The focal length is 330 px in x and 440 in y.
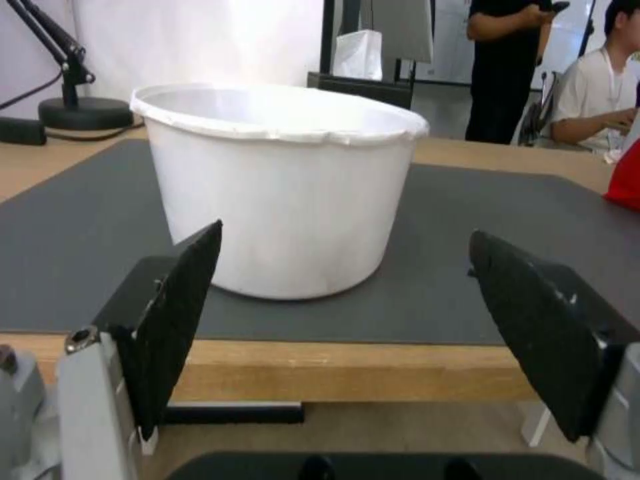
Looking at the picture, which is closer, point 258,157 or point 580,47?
point 258,157

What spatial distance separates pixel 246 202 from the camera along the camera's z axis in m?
0.201

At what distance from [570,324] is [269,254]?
169 mm

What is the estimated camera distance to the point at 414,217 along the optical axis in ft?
1.256

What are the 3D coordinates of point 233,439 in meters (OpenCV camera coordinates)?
(-0.272, 0.475, 1.022)

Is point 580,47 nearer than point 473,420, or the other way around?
point 473,420

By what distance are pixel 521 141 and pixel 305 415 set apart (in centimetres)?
204.1

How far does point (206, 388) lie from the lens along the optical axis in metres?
0.191

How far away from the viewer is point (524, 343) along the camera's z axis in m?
0.093

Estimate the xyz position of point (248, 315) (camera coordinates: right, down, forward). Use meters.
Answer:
(-0.048, 0.039, 0.220)

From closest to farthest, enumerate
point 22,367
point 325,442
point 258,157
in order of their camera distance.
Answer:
1. point 22,367
2. point 258,157
3. point 325,442

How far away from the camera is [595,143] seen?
1.695 meters

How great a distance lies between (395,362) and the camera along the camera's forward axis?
203 millimetres

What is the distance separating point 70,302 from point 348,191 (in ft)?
0.629

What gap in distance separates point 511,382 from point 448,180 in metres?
0.345

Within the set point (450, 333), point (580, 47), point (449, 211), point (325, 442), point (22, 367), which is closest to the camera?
point (22, 367)

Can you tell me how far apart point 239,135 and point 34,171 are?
366 millimetres

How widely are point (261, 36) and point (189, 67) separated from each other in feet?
0.576

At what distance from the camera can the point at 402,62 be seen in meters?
2.570

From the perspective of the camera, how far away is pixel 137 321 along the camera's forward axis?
79mm

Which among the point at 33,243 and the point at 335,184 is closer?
the point at 335,184

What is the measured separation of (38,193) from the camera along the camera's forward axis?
1.094ft

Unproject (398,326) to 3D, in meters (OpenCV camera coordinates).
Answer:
(0.055, 0.045, 0.226)
